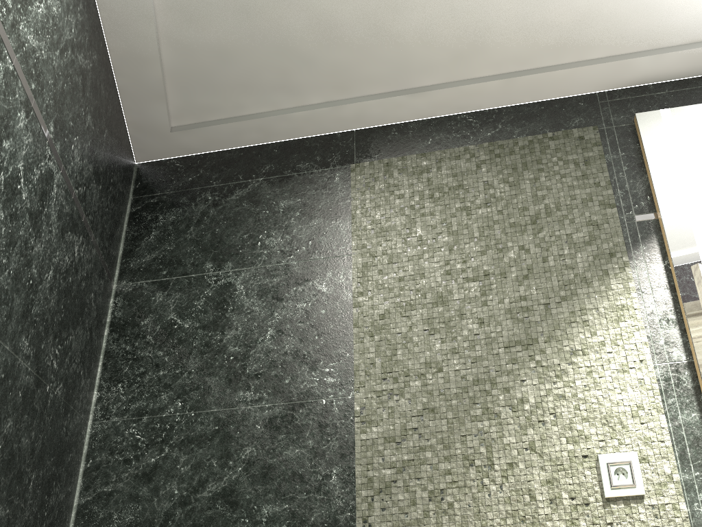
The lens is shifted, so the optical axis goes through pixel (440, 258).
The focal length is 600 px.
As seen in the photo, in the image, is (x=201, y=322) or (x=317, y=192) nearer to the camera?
(x=201, y=322)

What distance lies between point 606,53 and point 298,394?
5.78 feet

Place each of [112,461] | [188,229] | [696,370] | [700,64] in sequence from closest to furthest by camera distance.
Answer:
[696,370]
[112,461]
[700,64]
[188,229]

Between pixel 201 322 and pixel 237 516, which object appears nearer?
pixel 237 516

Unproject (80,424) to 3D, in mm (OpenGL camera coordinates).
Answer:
(-1294, -593, -2150)

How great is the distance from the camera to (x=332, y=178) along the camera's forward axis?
2553 millimetres

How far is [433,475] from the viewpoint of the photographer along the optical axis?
199cm

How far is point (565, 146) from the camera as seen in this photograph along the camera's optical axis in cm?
243

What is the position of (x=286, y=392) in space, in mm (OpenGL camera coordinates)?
(-564, -487, -2191)

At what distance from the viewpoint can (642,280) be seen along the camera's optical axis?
2.15 metres

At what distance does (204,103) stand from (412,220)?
0.99 meters

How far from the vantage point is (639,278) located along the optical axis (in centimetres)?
215

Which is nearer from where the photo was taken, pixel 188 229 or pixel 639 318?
pixel 639 318

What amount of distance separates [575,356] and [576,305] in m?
0.19

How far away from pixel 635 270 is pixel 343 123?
4.47ft

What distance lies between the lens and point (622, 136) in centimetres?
241

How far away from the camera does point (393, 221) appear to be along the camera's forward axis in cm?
242

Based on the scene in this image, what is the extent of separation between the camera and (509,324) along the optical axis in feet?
7.08

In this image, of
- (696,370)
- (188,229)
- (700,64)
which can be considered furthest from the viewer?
(188,229)

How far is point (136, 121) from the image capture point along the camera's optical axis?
2502 millimetres

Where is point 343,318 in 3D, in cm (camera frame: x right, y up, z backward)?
(-37, -22, -228)

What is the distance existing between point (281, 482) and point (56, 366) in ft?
2.62

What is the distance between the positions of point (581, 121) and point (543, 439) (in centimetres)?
128
